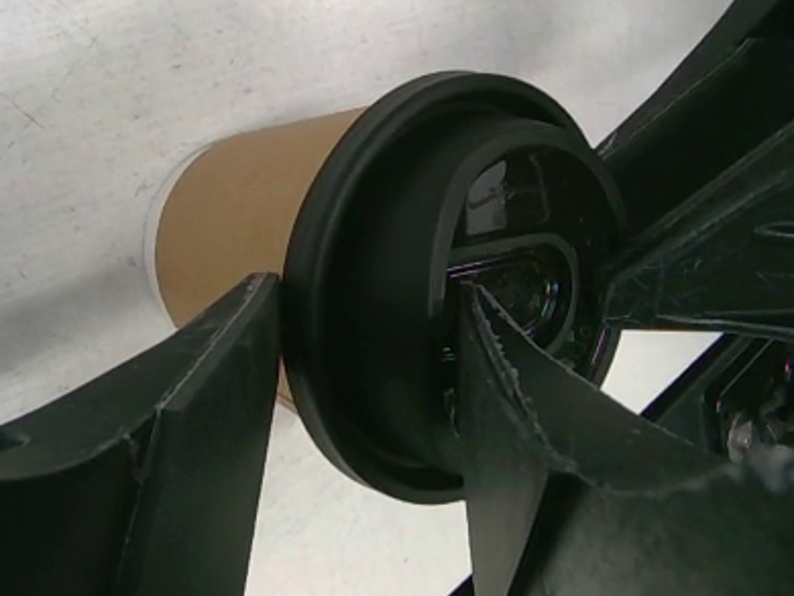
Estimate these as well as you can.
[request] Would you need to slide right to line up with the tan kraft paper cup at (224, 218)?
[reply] nope
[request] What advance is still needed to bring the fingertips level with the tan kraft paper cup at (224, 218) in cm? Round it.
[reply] 3cm
